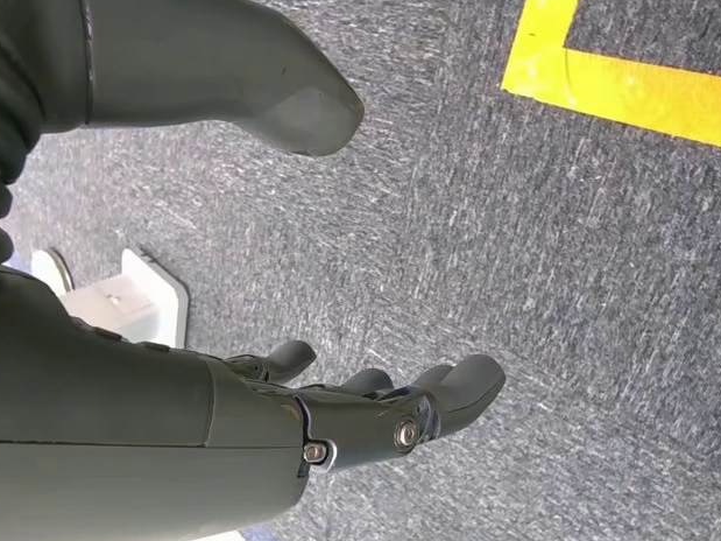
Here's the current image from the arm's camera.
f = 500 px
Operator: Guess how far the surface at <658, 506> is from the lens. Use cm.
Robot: 62.1 centimetres.
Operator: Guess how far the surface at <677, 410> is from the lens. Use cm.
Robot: 58.4 centimetres.
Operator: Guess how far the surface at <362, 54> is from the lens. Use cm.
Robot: 75.4 centimetres.
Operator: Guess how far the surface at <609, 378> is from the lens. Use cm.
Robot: 62.5 centimetres.
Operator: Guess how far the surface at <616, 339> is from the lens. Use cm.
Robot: 61.0 centimetres.
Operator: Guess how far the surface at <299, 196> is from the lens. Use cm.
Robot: 90.0 centimetres.
